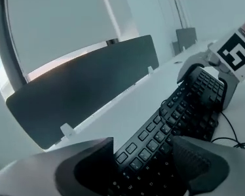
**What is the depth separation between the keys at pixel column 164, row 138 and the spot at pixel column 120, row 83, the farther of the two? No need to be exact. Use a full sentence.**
The depth offset of the spot at pixel column 120, row 83 relative to the keys at pixel column 164, row 138 is 32 centimeters.

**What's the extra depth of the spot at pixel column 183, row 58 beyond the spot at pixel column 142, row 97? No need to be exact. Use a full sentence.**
The spot at pixel column 183, row 58 sits deeper in the scene than the spot at pixel column 142, row 97, by 23 centimeters.

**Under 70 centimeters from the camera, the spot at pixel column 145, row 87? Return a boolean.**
True

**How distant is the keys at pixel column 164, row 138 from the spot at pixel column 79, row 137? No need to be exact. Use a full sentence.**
Measured in 3D, the distance from the spot at pixel column 79, row 137 to the keys at pixel column 164, row 138 is 31 centimeters.

